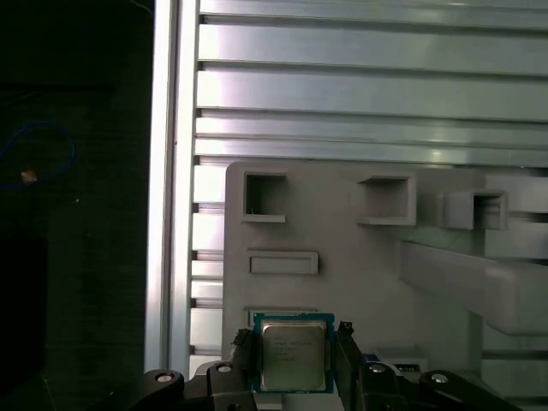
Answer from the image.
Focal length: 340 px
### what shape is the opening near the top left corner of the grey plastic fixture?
it's roughly square.

### Give the depth of the cpu @ (293, 358) relative to the camera.
Depth: 5.9 inches.

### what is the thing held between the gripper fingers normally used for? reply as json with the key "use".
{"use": "running programs and processing data in a computer"}

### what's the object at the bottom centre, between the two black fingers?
it's a computer processor chip with a metal lid.

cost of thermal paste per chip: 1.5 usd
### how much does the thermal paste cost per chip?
1.5 usd

### What is the distance between the camera and the spot at (346, 314)?
11.0 inches, roughly.

